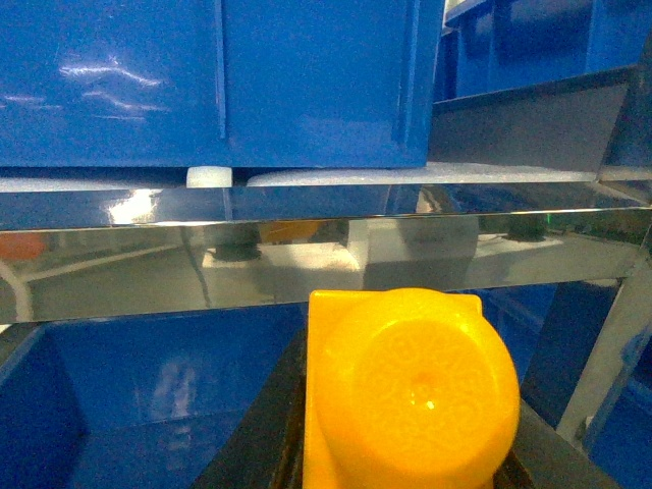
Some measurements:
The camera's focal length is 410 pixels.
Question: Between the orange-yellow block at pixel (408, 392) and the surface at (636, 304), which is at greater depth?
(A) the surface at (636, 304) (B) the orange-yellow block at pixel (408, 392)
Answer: A

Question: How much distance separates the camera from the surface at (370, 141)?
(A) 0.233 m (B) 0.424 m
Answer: A

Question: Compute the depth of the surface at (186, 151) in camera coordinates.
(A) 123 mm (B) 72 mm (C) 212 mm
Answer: C

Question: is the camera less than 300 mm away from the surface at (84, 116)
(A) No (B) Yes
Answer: B

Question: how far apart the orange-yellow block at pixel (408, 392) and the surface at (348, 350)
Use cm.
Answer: 1.1 cm.

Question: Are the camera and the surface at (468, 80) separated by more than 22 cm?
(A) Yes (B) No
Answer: A

